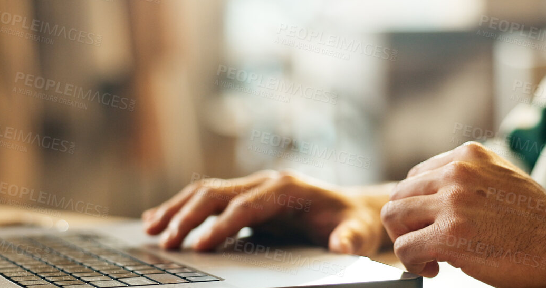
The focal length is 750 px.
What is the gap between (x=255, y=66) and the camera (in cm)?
382

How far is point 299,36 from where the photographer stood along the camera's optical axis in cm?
394

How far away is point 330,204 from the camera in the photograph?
916mm

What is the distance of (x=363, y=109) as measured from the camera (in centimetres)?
403

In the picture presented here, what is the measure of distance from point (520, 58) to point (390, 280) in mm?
3483

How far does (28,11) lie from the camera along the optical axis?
3.11 metres

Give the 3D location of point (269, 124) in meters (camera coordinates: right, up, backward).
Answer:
(-0.01, 0.10, -3.77)

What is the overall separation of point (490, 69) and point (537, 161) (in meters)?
3.01

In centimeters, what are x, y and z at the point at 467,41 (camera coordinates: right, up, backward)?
(104, 55, -401)

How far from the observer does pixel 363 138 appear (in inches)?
159

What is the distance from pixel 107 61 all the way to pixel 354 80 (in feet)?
4.51

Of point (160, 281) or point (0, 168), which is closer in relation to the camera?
point (160, 281)

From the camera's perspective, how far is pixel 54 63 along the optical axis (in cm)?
320

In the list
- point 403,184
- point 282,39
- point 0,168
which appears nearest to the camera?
point 403,184

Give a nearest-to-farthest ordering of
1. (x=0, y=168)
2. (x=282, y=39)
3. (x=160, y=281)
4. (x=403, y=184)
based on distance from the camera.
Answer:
(x=160, y=281) < (x=403, y=184) < (x=0, y=168) < (x=282, y=39)

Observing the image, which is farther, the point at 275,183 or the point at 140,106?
the point at 140,106

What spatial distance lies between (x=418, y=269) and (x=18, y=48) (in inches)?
107

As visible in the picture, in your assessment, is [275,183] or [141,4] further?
[141,4]

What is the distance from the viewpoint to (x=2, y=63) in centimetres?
309

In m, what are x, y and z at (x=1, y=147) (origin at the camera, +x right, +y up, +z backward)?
(-1.10, -0.02, -3.11)

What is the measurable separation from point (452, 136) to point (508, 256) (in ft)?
11.4

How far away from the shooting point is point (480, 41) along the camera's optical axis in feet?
13.2

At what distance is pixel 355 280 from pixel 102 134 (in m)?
2.79
